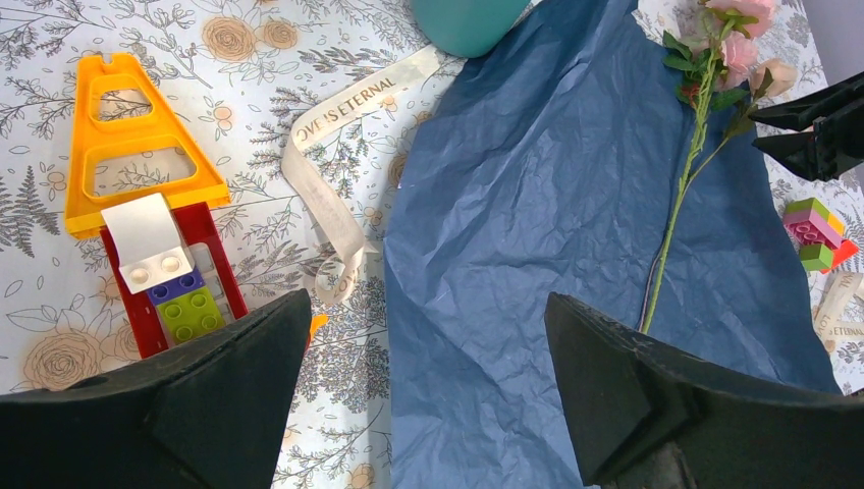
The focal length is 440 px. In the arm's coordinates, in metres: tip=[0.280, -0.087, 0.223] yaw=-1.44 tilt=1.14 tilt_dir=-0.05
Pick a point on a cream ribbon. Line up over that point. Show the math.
Cream ribbon: pixel (355, 102)
Where the gripper would land: (332, 331)
Gap right in the picture ≈ 0.007 m
Gap up in the picture ≈ 0.196 m
Picture right, in the arm's axes = (cos(yaw), sin(yaw)) = (cos(-1.44), sin(-1.44)) = (0.130, -0.991)
Picture up, in the arm's axes = (-sin(yaw), cos(yaw)) = (0.991, 0.130)
Move = gap right * picture right + gap up * picture up = 0.007 * (0.130, -0.991) + 0.196 * (0.991, 0.130) = (0.195, 0.019) m
New position = tip + move = (0.280, -0.087) + (0.195, 0.019) = (0.475, -0.068) m
Distance to move = sqrt(0.195^2 + 0.019^2) = 0.196 m
Lined up before moving (within 0.02 m)? 0.196 >= 0.02, so no
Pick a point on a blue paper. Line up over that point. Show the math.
Blue paper: pixel (544, 165)
Where the gripper would land: (332, 331)
Gap right in the picture ≈ 0.184 m
Gap up in the picture ≈ 0.157 m
Picture right, in the arm's axes = (cos(yaw), sin(yaw)) = (cos(-1.44), sin(-1.44)) = (0.130, -0.991)
Picture up, in the arm's axes = (-sin(yaw), cos(yaw)) = (0.991, 0.130)
Move = gap right * picture right + gap up * picture up = 0.184 * (0.130, -0.991) + 0.157 * (0.991, 0.130) = (0.180, -0.162) m
New position = tip + move = (0.280, -0.087) + (0.180, -0.162) = (0.460, -0.249) m
Distance to move = sqrt(0.180^2 + (-0.162)^2) = 0.242 m
Lined up before moving (within 0.02 m)? 0.242 >= 0.02, so no
